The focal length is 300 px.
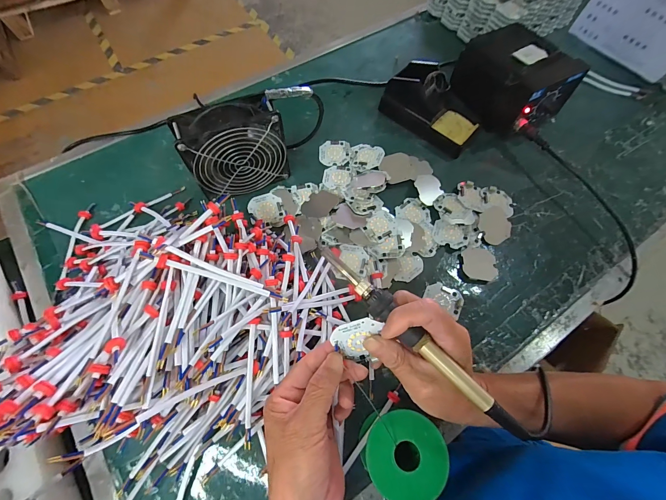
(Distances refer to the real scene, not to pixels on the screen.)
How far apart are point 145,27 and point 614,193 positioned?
2.25 meters

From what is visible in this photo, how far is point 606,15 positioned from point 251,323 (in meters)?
0.79

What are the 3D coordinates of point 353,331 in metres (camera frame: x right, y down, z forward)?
(0.017, 0.067, 0.246)

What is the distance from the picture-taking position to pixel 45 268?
15.04 inches

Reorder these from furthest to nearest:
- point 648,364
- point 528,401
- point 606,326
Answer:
point 648,364 > point 606,326 > point 528,401

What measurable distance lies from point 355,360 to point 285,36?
196.1 cm

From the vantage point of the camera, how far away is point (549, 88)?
0.42 m

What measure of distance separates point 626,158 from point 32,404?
750 mm

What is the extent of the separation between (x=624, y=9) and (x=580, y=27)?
0.212 ft

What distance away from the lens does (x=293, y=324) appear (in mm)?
320

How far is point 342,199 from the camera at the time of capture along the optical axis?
42.5 cm

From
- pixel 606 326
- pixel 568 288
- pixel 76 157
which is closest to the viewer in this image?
pixel 568 288

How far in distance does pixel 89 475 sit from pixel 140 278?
203 mm

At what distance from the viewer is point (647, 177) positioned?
454mm

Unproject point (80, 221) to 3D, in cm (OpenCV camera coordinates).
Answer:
(-33.3, -3.7, 39.9)

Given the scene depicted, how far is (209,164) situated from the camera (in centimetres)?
35.8

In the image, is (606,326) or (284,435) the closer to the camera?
(284,435)

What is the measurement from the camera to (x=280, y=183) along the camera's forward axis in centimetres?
43.9

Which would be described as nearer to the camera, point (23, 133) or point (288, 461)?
point (288, 461)

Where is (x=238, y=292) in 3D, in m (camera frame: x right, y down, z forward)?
(-0.094, 0.042, 0.301)

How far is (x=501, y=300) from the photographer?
1.249 feet

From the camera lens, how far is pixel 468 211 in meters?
0.42

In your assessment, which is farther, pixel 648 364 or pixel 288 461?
pixel 648 364
